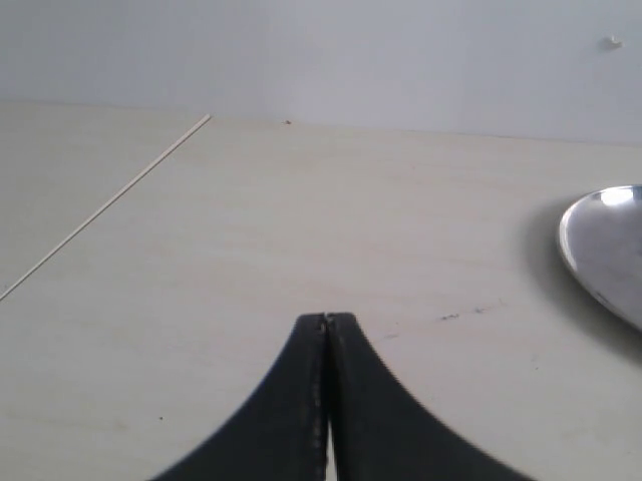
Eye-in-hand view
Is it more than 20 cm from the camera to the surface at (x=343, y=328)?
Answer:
Nope.
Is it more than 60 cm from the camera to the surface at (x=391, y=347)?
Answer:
Nope.
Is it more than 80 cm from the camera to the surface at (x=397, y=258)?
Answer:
Nope.
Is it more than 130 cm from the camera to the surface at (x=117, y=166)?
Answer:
Nope.
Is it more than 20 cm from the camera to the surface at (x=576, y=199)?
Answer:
Yep.
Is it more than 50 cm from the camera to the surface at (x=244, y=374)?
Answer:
Nope.
